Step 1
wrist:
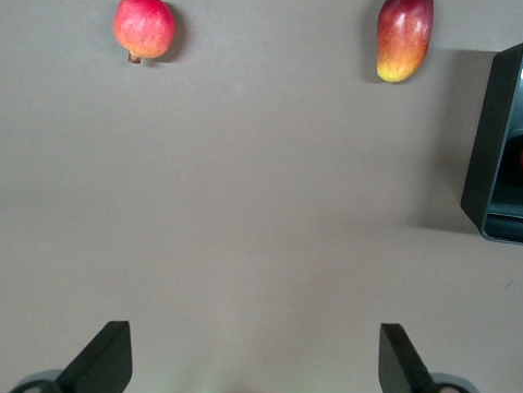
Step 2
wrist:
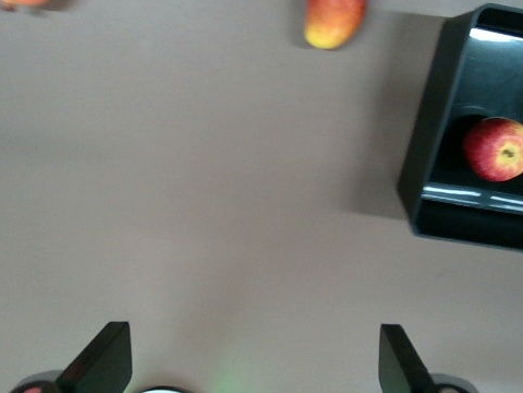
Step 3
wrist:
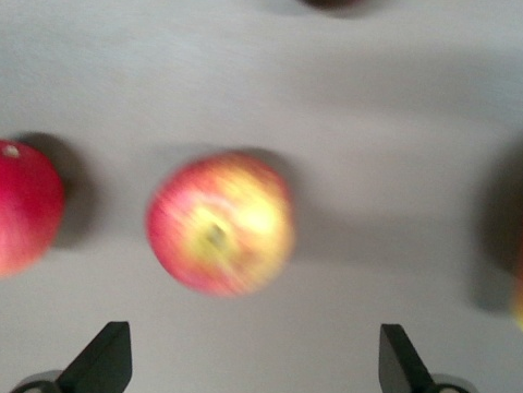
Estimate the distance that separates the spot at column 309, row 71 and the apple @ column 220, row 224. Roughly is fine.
~10cm.

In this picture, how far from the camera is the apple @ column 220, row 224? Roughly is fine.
~20cm.

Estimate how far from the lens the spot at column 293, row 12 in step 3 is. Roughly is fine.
~23cm.

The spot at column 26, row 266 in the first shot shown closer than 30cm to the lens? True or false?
False.

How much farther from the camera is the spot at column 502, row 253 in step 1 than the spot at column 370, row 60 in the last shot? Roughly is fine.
38cm.

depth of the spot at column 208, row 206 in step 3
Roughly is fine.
~20cm.

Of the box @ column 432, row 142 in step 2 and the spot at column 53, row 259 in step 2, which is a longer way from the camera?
The spot at column 53, row 259 in step 2.

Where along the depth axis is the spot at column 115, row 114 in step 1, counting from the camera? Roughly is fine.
~62cm.

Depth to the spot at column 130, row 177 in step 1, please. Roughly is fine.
~64cm.

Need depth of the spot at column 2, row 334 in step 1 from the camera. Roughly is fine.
~74cm.

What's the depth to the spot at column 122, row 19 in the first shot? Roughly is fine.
~52cm.

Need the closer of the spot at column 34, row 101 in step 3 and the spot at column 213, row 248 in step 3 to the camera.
The spot at column 213, row 248 in step 3.

